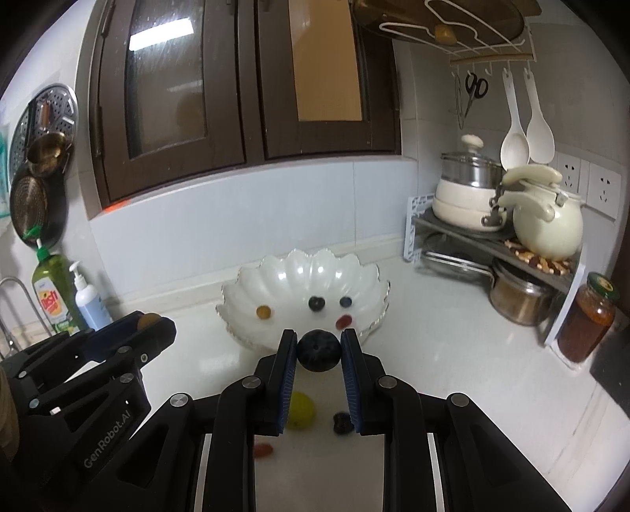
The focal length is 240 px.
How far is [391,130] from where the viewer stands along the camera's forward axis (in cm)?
54.0

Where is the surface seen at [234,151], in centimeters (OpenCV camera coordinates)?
(-17.8, -25.5, 45.2)

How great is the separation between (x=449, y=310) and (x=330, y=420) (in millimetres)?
302

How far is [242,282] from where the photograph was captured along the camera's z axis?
1.478ft

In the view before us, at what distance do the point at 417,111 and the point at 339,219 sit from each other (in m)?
0.345

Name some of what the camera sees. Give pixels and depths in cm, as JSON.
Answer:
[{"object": "yellow-green fruit", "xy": [301, 410], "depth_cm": 23.4}, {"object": "dark plum", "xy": [318, 351], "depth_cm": 10.7}]

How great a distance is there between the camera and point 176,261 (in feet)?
1.465

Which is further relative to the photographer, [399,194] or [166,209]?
[399,194]

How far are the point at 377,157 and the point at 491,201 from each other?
28.8 centimetres

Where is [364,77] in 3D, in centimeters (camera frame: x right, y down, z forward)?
(11.5, -48.6, 46.0)

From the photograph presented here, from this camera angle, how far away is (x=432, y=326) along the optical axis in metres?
0.383

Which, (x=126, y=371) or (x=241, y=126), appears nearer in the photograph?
(x=126, y=371)

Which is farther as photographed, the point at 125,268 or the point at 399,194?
the point at 399,194

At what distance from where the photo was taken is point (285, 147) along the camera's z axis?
0.483 metres

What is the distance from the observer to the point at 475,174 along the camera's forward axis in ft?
1.200

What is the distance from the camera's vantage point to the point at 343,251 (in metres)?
0.565

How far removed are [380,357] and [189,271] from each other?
1.338ft

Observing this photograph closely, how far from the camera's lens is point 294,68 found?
0.405 m
